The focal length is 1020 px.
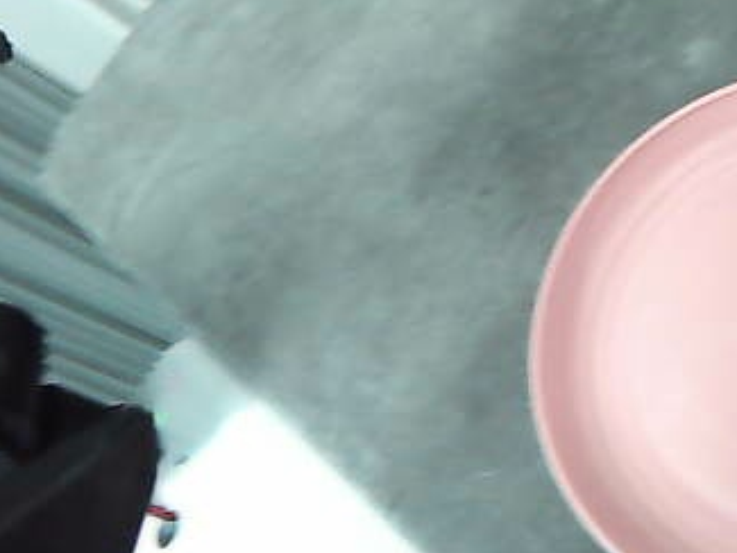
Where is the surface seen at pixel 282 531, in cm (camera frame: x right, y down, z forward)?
(-4.0, 12.2, 51.8)

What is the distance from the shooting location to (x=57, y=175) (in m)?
0.867

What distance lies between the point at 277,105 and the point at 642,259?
0.347 metres

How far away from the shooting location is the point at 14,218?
164.6 centimetres

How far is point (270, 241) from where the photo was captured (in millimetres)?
627

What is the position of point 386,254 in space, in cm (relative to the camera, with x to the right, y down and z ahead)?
(1.0, -1.1, 55.0)

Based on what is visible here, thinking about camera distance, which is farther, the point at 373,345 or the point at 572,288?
the point at 373,345

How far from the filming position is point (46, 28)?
155.8 centimetres

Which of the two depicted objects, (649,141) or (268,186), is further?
(268,186)

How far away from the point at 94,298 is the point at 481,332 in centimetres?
140.5

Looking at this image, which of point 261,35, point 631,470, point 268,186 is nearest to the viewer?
point 631,470

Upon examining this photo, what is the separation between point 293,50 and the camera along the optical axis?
0.711 m

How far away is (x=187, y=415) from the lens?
24.00 inches

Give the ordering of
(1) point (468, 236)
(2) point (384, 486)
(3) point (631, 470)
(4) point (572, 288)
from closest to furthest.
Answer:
(3) point (631, 470), (4) point (572, 288), (2) point (384, 486), (1) point (468, 236)

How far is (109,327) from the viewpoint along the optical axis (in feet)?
6.037

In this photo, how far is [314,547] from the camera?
19.63 inches

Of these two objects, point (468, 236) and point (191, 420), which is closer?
point (468, 236)

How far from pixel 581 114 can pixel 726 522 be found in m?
0.222

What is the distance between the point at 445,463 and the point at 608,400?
0.304 feet

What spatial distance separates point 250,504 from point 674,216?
26.5 cm

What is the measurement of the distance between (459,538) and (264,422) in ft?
0.515

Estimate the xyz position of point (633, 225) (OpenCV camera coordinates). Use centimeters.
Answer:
(10.9, -2.1, 41.3)

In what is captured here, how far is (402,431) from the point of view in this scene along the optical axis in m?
0.488
